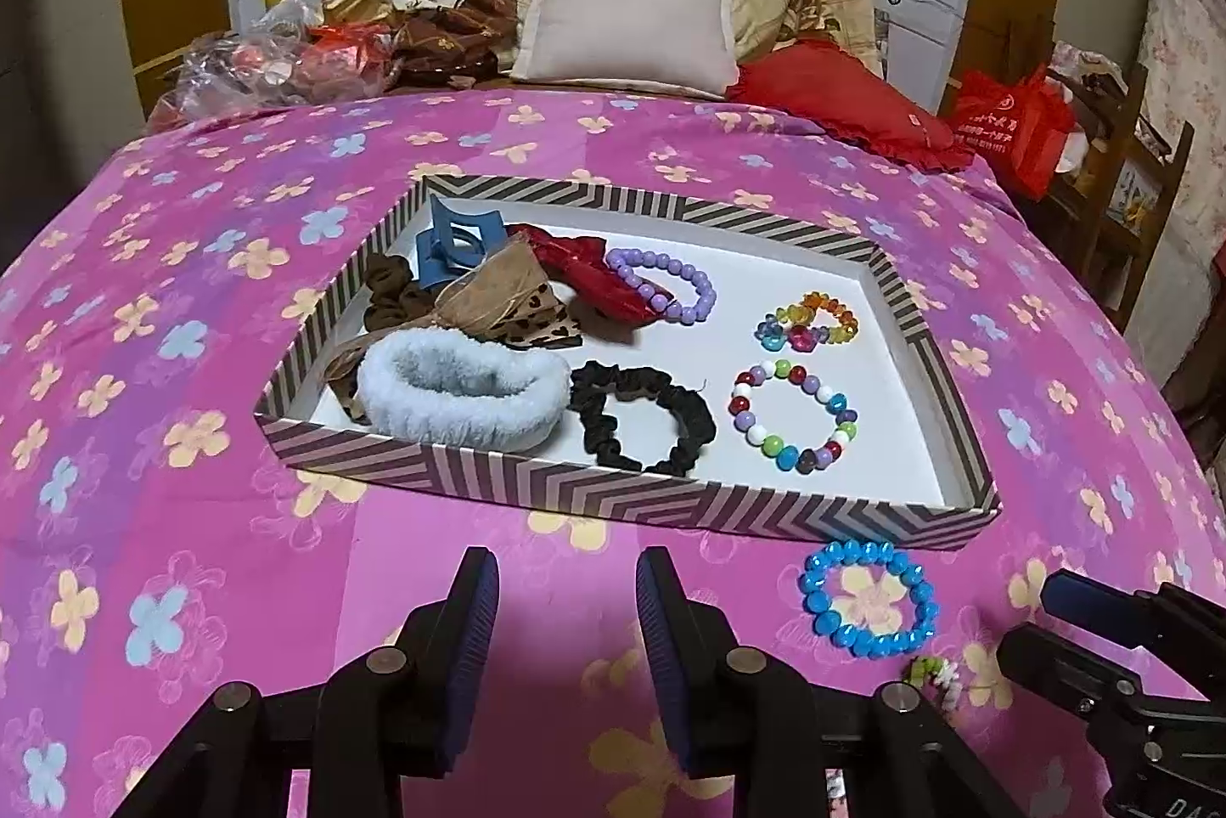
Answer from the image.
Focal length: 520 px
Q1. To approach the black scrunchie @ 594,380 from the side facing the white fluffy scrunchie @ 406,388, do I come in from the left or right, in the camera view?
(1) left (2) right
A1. (1) left

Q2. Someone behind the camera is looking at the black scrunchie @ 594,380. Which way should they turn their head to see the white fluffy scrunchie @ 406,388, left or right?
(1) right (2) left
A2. (2) left

